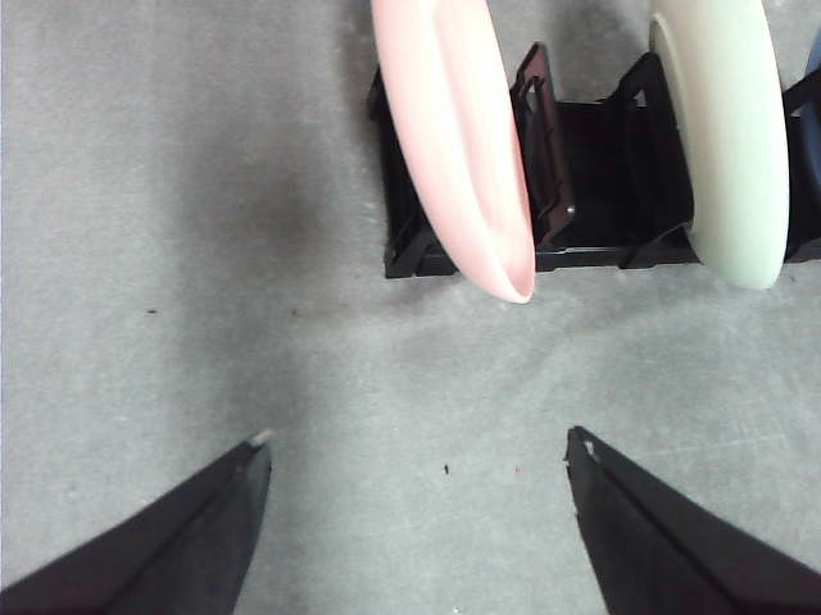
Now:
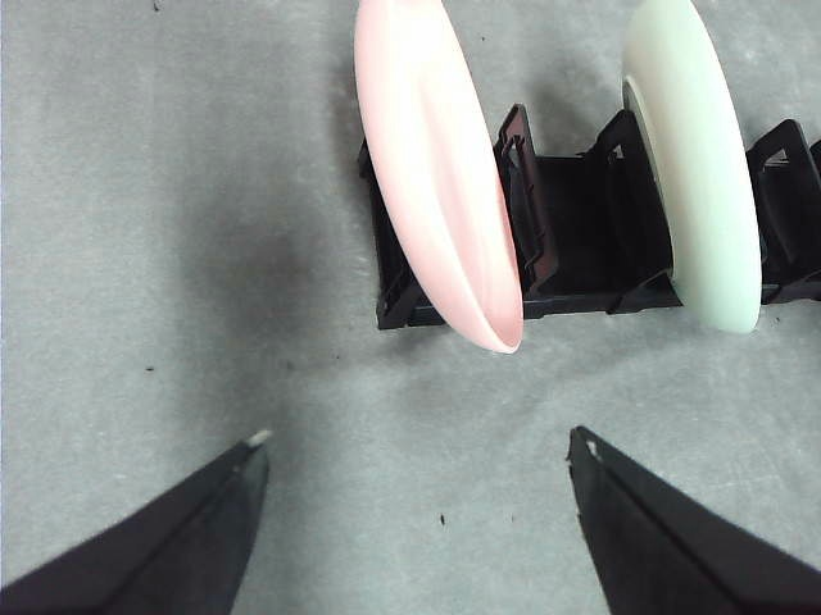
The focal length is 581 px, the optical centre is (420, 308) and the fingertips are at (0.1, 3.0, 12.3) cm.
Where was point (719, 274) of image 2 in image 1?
[741, 226]
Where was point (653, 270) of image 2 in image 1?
[670, 224]
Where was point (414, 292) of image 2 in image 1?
[424, 240]
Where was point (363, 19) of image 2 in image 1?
out of view
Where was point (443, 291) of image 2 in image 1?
[456, 234]
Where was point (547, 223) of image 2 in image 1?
[564, 170]
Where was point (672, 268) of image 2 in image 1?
[691, 220]
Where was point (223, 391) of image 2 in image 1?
[227, 336]
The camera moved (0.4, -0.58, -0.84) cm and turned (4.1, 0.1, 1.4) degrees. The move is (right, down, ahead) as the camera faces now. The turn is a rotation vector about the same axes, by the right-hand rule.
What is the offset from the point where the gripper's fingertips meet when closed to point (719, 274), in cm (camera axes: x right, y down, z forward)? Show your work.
In image 1: (741, 226)
Lens distortion: small
With the camera's turn undone = (741, 226) rotated by (-4.1, -0.1, -1.4) degrees = (736, 260)
Parallax in x = 736 - 719 = 17 px
Pixels from centre = 736 - 420 = 316 px
Depth = (focal length * move right - pixels from centre * move ahead) / parallax = (581 * 0.4 - 316 * (-0.84)) / 17 = (232.4 - (-265.44)) / 17 = 497.84 / 17 = 29.3 cm
Right of the camera = (x - centre x) * depth / focal length = (719 - 420) * 29.3 / 581 = 15.1 cm
Down from the camera = (y - centre y) * depth / focal length = (274 - 308) * 29.3 / 581 = -1.7 cm
From the fingertips = (right, down, depth) - fingertips = (15.1, -1.7, 29.3) - (0.1, 3.0, 12.3) = (15.0, -4.7, 17.0) cm
If I closed now, would that point be between the fingertips? no
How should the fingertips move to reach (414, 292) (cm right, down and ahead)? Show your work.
In image 1: (424, 240)
Lens distortion: small, but the point shifts too little to triangulate reliably
Estimated depth ~ 30.0 cm
Right of the camera = (x - centre x) * depth / focal length = (414 - 420) * 30.0 / 581 = -0.3 cm
Down from the camera = (y - centre y) * depth / focal length = (292 - 308) * 30.0 / 581 = -0.8 cm
From the fingertips = (right, down, depth) - fingertips = (-0.3, -0.8, 30.0) - (0.1, 3.0, 12.3) = (-0.4, -3.8, 17.7) cm
If I closed now, would that point be between the fingertips? no
